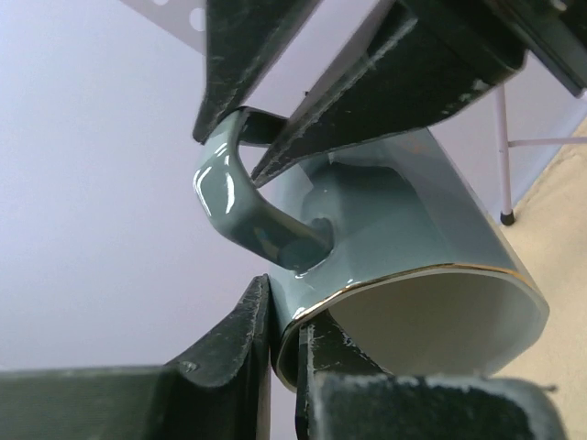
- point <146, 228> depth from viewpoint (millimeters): 614
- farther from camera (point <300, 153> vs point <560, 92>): point <560, 92>
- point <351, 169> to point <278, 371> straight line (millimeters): 65
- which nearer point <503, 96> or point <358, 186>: point <358, 186>
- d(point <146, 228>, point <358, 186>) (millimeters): 553
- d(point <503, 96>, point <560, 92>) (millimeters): 258
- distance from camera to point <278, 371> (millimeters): 107
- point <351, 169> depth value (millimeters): 126
